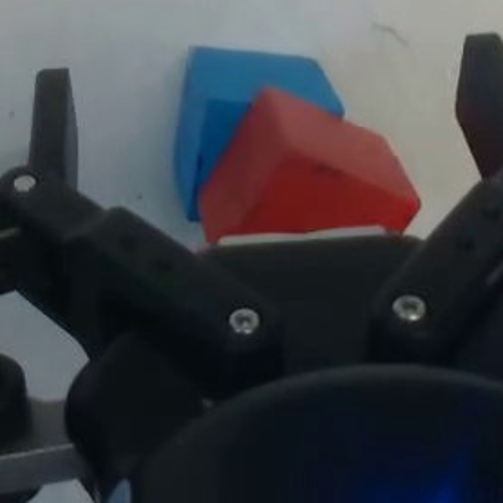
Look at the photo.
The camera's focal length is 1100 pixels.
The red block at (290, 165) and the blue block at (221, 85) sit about 66 millimetres from each other.
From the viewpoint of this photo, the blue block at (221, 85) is 383 millimetres away.
